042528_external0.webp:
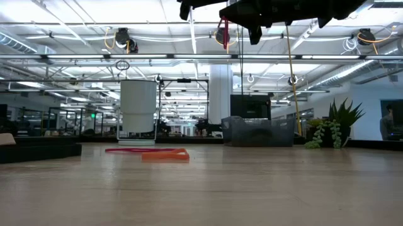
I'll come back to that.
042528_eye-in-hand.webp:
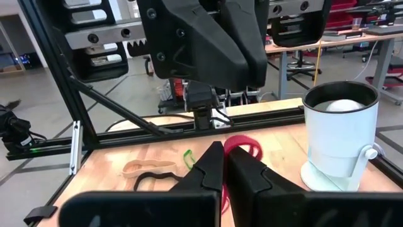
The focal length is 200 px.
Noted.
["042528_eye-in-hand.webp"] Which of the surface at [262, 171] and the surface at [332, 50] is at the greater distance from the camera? surface at [332, 50]
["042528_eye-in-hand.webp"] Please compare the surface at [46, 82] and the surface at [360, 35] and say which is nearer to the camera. surface at [360, 35]
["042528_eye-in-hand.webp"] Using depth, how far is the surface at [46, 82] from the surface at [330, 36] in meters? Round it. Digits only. 6.1
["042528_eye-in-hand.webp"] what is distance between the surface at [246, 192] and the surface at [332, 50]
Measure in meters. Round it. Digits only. 5.1
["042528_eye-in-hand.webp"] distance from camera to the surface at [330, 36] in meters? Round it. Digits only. 2.1
